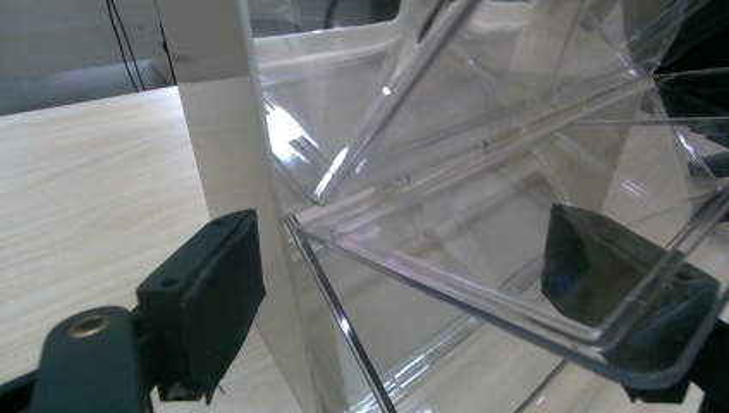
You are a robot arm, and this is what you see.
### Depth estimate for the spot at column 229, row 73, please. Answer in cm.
9.2 cm

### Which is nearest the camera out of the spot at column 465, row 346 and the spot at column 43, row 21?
the spot at column 465, row 346

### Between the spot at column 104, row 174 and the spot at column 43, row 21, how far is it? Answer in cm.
129.3 cm

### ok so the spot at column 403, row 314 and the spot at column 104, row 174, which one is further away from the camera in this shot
the spot at column 104, row 174

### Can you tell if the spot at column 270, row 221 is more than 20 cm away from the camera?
nope

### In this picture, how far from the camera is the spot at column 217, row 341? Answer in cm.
7.5 cm

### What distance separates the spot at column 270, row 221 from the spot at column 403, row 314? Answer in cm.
15.5 cm

